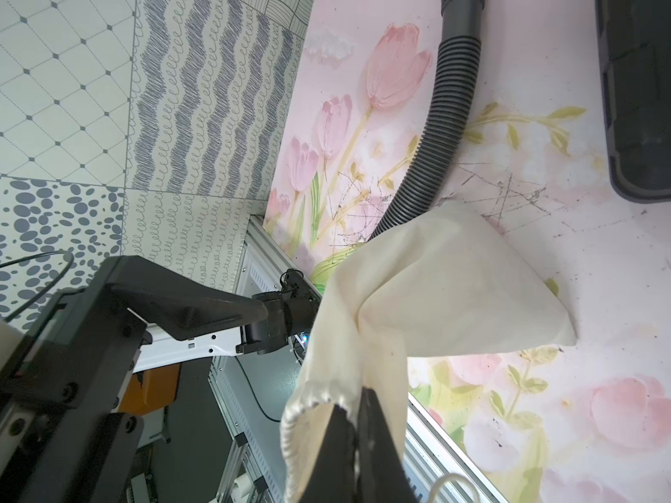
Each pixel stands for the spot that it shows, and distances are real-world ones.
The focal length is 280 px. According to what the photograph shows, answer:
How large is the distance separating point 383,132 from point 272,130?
342mm

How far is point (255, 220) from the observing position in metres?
0.733

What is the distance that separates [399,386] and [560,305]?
0.796 ft

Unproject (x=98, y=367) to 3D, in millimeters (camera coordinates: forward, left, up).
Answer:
(153, 120, -55)

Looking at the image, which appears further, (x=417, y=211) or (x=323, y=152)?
(x=323, y=152)

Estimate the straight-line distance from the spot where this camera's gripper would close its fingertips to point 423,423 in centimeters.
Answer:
36.5

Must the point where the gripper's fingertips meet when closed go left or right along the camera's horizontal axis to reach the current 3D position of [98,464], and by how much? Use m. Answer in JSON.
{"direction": "left", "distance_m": 0.124}

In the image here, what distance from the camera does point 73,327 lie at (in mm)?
143

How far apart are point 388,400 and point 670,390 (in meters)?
0.285

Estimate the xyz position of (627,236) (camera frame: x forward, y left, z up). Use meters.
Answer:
(0.230, -0.257, 0.012)

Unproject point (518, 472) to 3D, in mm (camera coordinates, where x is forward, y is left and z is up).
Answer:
(305, -205, -230)

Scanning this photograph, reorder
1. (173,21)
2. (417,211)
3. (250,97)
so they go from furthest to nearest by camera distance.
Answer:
(250,97)
(173,21)
(417,211)

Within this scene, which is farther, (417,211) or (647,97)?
(417,211)

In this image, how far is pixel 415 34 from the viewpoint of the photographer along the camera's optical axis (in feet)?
1.217

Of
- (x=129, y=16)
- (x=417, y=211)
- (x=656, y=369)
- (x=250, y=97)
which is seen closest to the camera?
(x=656, y=369)

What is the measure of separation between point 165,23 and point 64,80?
0.169 m

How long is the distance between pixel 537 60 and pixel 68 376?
0.425m

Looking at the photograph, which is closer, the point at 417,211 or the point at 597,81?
the point at 597,81

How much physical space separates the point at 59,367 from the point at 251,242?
0.613 m

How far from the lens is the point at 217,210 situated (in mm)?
683

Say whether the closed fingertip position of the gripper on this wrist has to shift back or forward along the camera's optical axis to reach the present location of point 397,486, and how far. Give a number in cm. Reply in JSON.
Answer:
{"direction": "back", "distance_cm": 3.7}

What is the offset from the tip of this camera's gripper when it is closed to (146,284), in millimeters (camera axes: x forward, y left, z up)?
(64, 109, 32)

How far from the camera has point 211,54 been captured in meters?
0.525

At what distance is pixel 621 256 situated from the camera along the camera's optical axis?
0.764 ft

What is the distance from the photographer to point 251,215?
2.444ft

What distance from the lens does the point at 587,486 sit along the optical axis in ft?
0.854

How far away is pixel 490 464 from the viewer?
32.7cm
